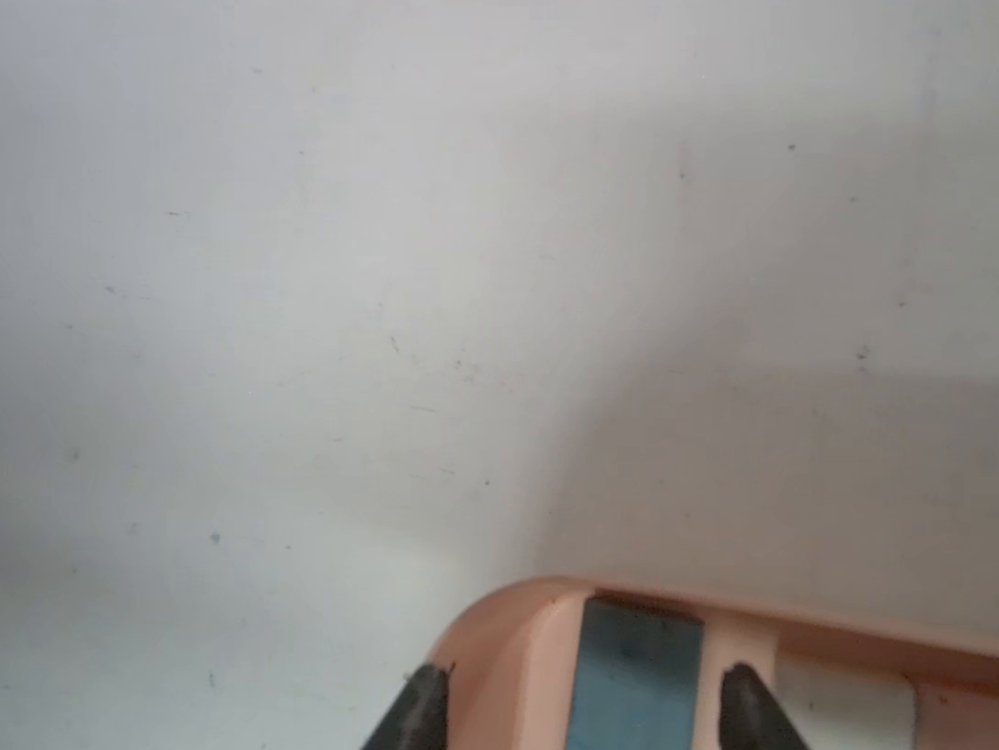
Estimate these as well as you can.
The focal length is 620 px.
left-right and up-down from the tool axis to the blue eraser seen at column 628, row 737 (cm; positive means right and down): (0.8, 3.1)
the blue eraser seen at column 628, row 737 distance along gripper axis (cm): 1.4
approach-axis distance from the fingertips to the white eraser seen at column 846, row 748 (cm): 0.9
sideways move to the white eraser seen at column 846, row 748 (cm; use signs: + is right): 4.8
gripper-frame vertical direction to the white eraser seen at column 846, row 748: down
